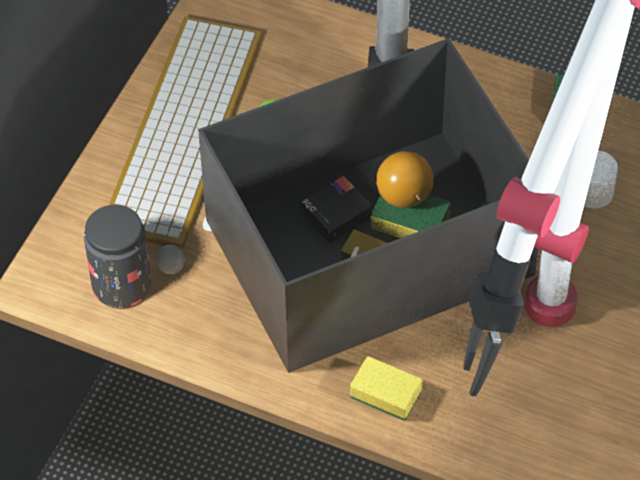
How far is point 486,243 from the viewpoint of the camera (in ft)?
10.26

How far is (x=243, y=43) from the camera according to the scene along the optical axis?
3.50 meters

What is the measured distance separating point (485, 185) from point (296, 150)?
28.9cm

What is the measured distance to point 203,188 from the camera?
10.675ft

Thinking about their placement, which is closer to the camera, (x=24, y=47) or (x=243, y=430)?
(x=24, y=47)

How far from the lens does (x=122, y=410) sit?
159.88 inches

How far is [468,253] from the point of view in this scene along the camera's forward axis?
3126 mm

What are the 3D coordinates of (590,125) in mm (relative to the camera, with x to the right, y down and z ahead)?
(358, -152, 2921)

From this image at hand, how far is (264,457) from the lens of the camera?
4000mm

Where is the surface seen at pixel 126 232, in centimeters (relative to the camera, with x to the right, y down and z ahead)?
(-27.4, -1.1, 312.8)

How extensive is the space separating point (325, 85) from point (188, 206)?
0.977 ft

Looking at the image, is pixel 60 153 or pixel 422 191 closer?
pixel 422 191

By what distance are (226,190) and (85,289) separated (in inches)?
11.50

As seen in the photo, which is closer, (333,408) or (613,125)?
(333,408)

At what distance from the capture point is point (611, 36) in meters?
2.77

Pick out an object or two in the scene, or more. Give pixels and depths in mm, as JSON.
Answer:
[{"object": "sponge", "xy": [386, 388], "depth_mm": 3106}, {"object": "keyboard", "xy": [174, 120], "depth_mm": 3413}]

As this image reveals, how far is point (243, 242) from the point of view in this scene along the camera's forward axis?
312.9cm

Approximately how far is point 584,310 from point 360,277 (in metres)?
0.38
